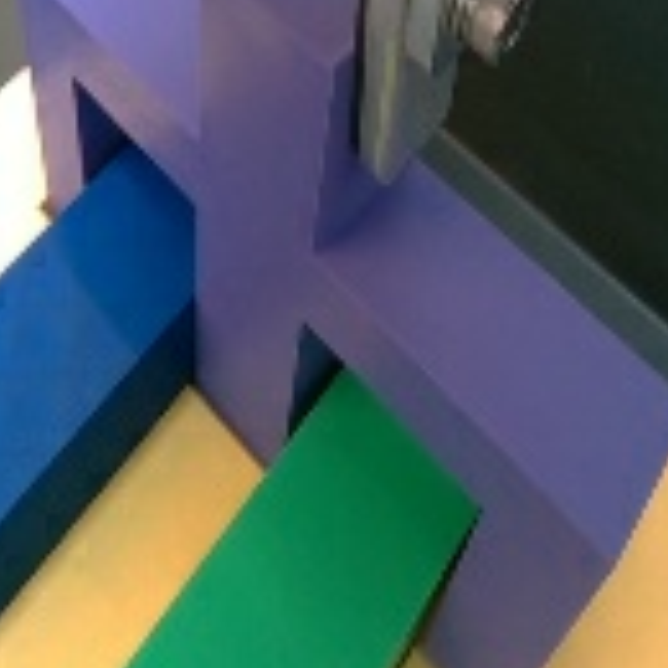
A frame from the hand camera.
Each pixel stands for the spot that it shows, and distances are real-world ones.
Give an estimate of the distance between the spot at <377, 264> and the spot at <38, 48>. 108 millimeters.
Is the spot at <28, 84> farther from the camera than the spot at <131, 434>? Yes.
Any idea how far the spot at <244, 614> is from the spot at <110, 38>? 101 millimeters.
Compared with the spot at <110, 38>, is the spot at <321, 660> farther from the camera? No.
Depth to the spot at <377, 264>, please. 161 millimeters.
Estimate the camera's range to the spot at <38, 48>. 204 millimeters.
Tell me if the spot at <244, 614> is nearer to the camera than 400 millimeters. Yes.
